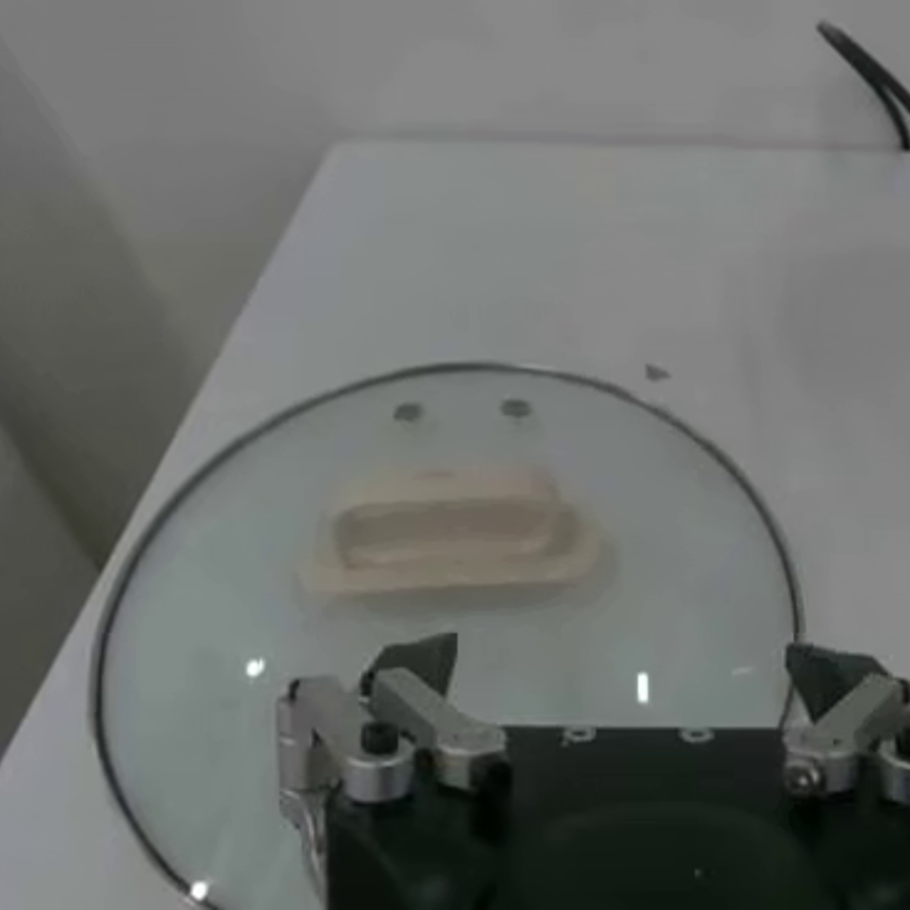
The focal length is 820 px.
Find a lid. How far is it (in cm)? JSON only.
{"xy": [480, 500], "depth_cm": 30.8}
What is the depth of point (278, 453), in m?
0.393
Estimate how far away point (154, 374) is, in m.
0.782
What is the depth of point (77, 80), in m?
0.593
